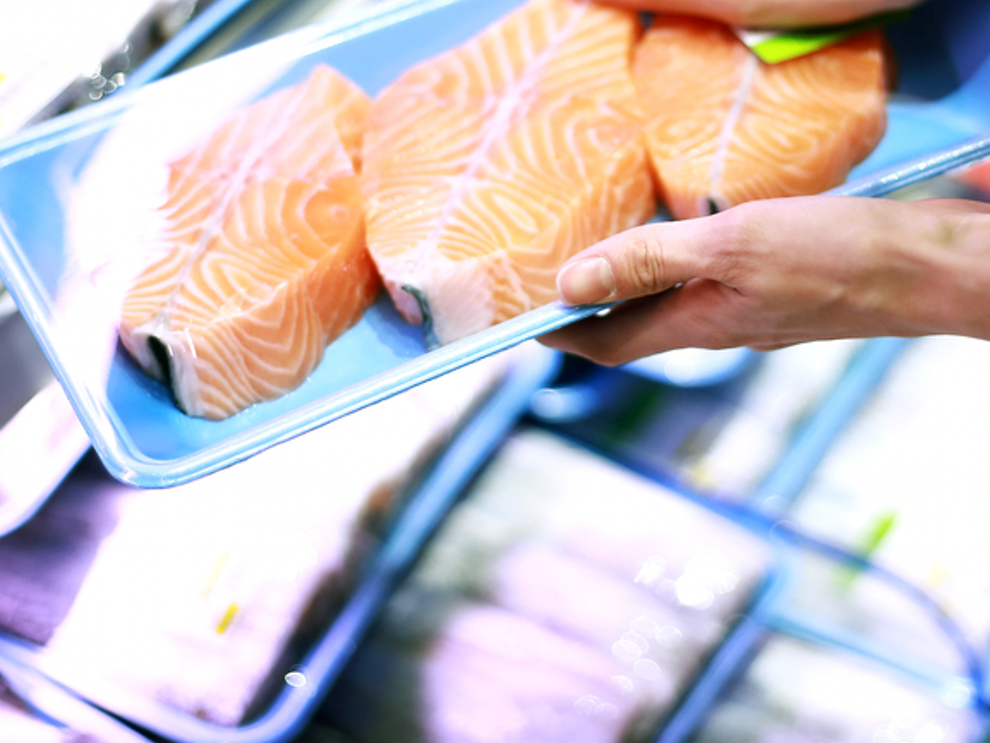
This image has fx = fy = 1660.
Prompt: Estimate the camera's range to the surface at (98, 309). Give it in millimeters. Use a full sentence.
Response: The z-distance from the camera to the surface at (98, 309) is 520 mm.

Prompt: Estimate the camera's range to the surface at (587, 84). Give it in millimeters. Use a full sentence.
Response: The z-distance from the camera to the surface at (587, 84) is 631 mm.

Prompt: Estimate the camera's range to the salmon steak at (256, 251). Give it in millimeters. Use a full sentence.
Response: The z-distance from the camera to the salmon steak at (256, 251) is 554 mm.

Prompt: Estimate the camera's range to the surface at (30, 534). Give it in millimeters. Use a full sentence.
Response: The z-distance from the camera to the surface at (30, 534) is 603 mm.

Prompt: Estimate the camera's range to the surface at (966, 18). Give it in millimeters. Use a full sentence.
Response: The z-distance from the camera to the surface at (966, 18) is 666 mm.

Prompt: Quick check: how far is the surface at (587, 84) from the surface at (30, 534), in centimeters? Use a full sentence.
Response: In the real scene, the surface at (587, 84) and the surface at (30, 534) are separated by 26.2 cm, point to point.

